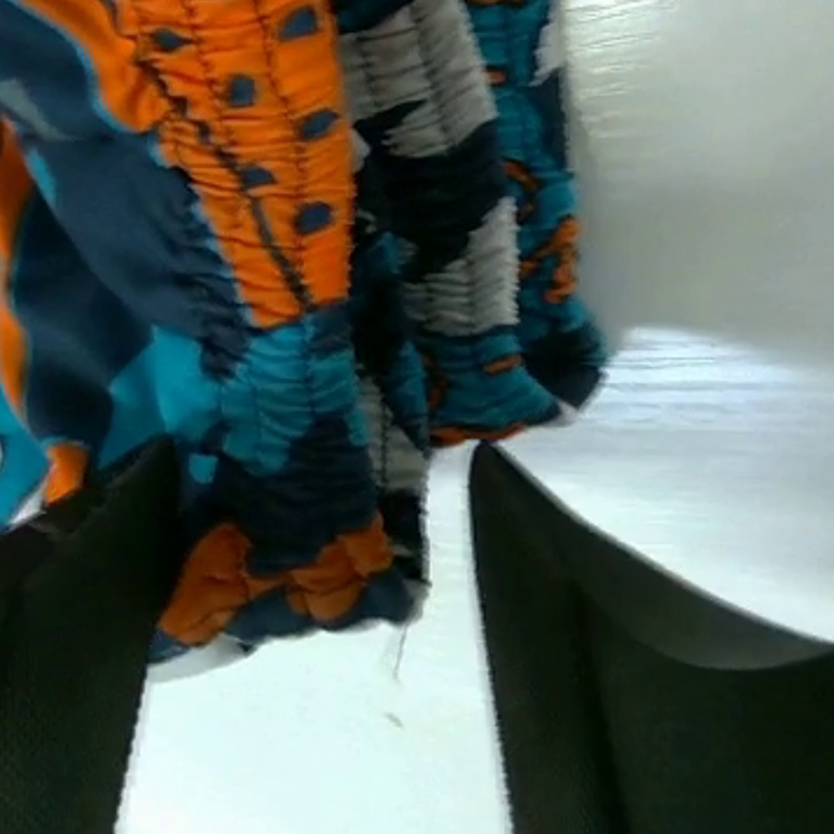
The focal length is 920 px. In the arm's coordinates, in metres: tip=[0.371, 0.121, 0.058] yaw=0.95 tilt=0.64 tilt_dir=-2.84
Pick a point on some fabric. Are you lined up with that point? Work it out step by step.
Fabric: at (47, 129)
Spot straight below the gripper: (321, 456)
Gap right in the picture ≈ -0.042 m
Gap up in the picture ≈ 0.050 m
Picture right, in the arm's axes = (cos(yaw), sin(yaw)) = (cos(0.95), sin(0.95)) = (0.582, 0.813)
Picture up, in the arm's axes = (-sin(yaw), cos(yaw)) = (-0.813, 0.582)
Move = gap right * picture right + gap up * picture up = -0.042 * (0.582, 0.813) + 0.050 * (-0.813, 0.582) = (-0.065, -0.005) m
Goal = tip + move = (0.371, 0.121) + (-0.065, -0.005) = (0.306, 0.116) m
Distance to move = sqrt((-0.065)^2 + (-0.005)^2) = 0.065 m
Lined up (within 0.02 m)? 0.065 >= 0.02, so no
